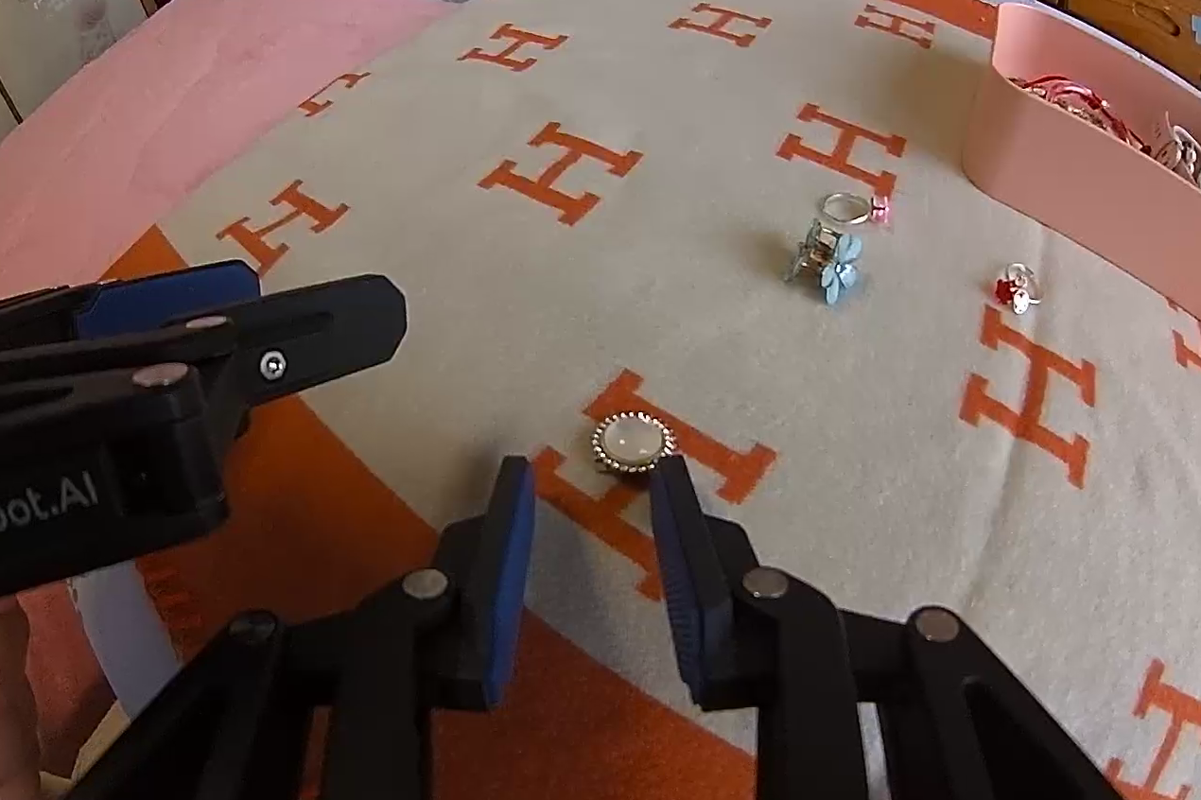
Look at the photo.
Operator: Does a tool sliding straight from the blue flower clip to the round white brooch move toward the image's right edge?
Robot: no
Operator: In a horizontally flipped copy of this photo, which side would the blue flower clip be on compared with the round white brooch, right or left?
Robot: left
